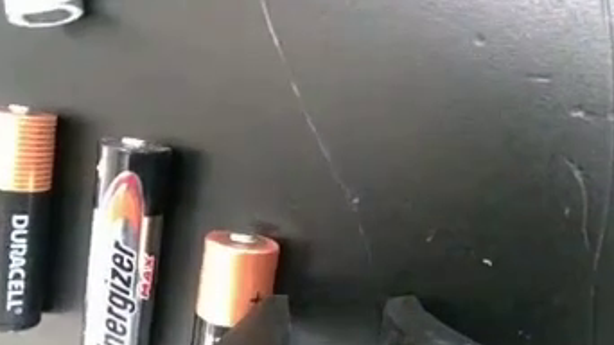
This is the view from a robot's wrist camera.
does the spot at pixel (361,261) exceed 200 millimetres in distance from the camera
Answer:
nope
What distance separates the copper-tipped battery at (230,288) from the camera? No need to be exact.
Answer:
about 105 millimetres
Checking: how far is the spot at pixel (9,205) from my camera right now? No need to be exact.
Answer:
about 118 millimetres
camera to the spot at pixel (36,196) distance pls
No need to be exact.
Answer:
about 120 millimetres
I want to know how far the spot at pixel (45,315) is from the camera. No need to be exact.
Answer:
about 127 millimetres
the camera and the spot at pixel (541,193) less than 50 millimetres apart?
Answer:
nope
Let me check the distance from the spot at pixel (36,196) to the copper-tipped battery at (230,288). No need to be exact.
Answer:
about 49 millimetres
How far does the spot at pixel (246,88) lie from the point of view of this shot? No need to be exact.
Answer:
about 110 millimetres
